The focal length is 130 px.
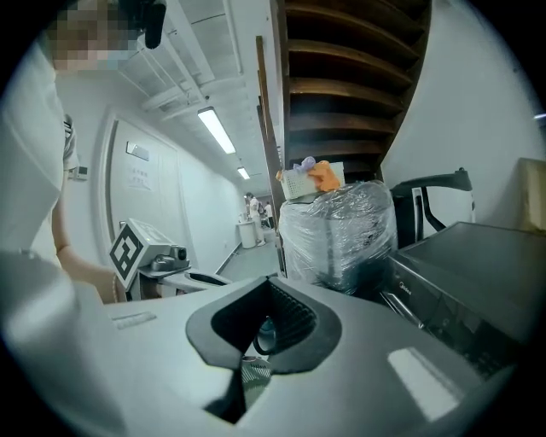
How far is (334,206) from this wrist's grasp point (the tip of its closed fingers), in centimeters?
43.0

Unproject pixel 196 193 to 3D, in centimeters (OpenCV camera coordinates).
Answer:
(-121.5, -37.1, 189.0)

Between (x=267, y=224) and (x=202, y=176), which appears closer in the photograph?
(x=202, y=176)

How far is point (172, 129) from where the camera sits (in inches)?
50.92

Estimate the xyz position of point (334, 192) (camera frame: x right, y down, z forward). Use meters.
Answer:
(0.242, -0.092, 0.463)

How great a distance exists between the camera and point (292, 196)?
65.0cm

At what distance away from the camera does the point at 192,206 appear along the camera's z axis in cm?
172.6

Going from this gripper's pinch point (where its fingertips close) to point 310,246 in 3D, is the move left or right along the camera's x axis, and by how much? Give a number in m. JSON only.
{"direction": "right", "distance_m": 0.173}

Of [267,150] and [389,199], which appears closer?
[389,199]

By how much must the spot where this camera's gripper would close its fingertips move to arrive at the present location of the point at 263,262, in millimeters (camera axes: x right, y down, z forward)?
(-166, 862, 2353)

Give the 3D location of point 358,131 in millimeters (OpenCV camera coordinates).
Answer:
(781, -768, 902)

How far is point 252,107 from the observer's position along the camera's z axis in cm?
155.3

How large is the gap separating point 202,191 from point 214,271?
4.680 ft

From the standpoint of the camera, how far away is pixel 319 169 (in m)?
0.57

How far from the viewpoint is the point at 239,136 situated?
228.8 cm

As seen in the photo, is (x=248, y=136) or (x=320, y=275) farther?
(x=248, y=136)

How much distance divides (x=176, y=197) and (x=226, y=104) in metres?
1.44

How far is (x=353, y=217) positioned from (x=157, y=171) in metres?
1.72

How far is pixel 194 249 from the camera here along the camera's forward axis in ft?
5.30

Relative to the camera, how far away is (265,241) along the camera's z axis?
3.72 m

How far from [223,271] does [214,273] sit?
26.8 cm

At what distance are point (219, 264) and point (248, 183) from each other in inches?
119.78

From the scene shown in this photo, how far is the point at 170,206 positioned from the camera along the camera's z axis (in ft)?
4.08

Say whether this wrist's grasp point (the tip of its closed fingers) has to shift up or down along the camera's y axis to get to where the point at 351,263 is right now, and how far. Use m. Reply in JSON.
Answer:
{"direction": "down", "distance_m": 0.136}

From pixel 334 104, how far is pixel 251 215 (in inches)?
126.82

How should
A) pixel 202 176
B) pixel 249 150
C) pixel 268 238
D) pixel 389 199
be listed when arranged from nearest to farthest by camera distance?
pixel 389 199 < pixel 202 176 < pixel 249 150 < pixel 268 238

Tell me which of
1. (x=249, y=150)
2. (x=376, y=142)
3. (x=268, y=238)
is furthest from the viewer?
(x=268, y=238)
